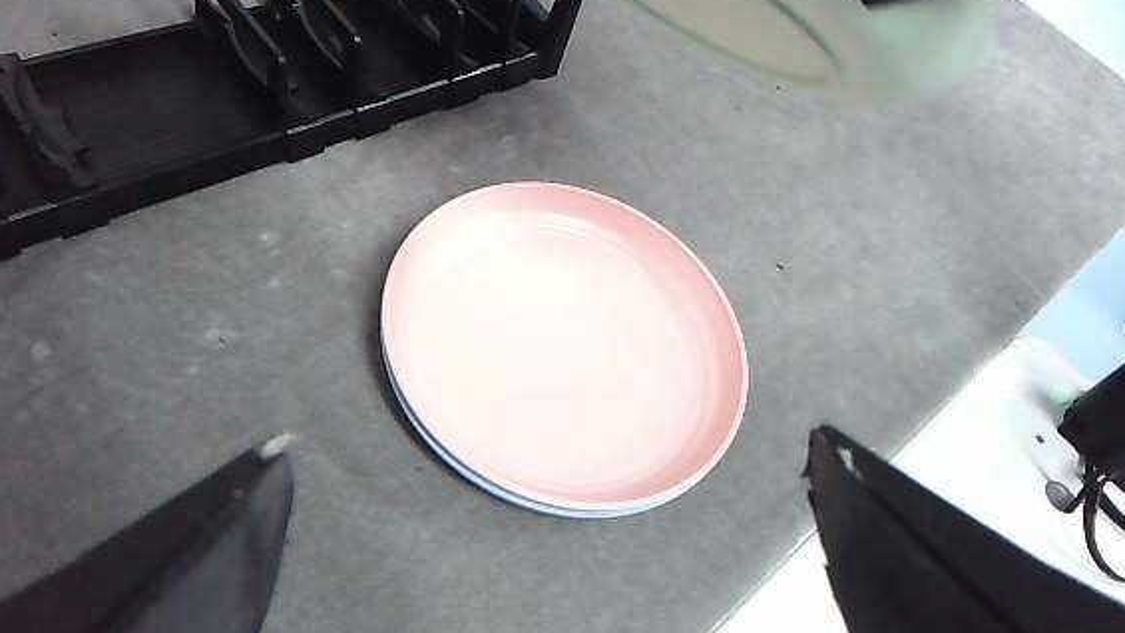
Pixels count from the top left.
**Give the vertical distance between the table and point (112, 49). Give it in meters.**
0.016 m

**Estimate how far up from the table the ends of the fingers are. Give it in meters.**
0.308 m

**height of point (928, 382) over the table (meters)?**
0.000 m

